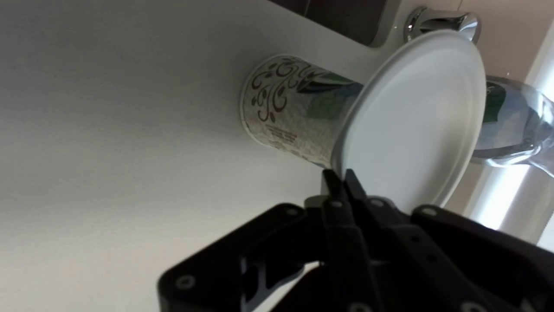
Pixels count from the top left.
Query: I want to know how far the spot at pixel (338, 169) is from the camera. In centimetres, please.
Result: Depth: 16.4 centimetres.
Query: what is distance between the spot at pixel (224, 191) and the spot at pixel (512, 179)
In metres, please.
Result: Approximately 0.333 metres.
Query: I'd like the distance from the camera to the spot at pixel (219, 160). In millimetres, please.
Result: About 282 millimetres.
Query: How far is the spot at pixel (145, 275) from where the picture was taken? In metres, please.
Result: Roughly 0.287 metres from the viewpoint.
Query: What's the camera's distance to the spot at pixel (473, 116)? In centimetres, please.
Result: About 20.4 centimetres from the camera.
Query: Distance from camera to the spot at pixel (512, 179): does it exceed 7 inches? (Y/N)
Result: Y
